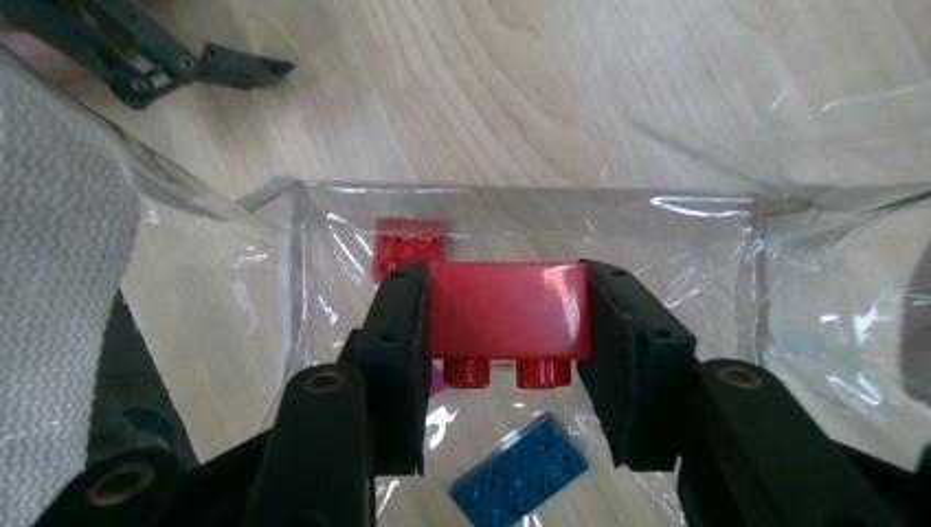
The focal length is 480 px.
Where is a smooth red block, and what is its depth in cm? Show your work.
Pixel: (409, 238)
Edge pixels: (376, 250), (442, 250)
Span in pixels = 442 - 376 = 66 px
Actual span ≈ 3.1 cm
Depth = focal length · actual span / span in pixels = 480 · 3.1 / 66 = 22.5 cm
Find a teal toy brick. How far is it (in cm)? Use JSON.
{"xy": [534, 466], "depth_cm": 23.2}
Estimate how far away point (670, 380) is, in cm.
7.3
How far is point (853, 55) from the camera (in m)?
0.223
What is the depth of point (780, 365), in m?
0.229
